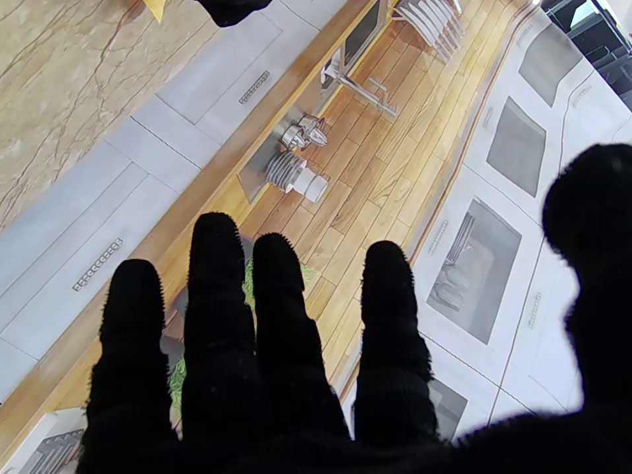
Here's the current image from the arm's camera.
Between the spot at pixel column 469, row 155 and the spot at pixel column 282, row 182, how far is it (centimetres)? 36.2 cm
Between the spot at pixel column 206, row 55 and the spot at pixel column 451, row 381, how far is it (centimetres)? 61.4 cm
Between the spot at pixel column 285, row 223 and the spot at pixel column 33, row 105, how far is it (centimetres)? 32.1 cm
Estimate the camera's range to the spot at pixel column 451, row 381. (Unit: centimetres) 54.0 cm
